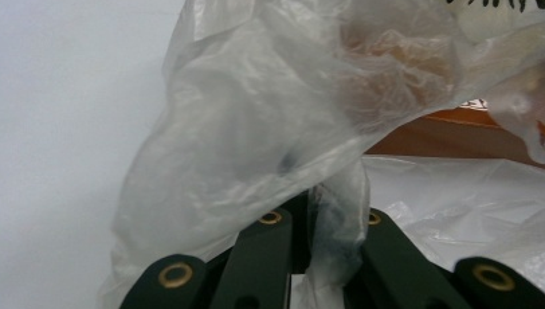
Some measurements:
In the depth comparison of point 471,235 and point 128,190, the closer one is point 128,190.
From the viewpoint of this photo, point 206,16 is 0.153m away.
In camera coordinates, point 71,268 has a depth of 0.129m.
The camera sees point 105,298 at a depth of 0.113m.
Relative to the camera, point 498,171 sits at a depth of 0.182m.
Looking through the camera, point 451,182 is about 0.178m away.
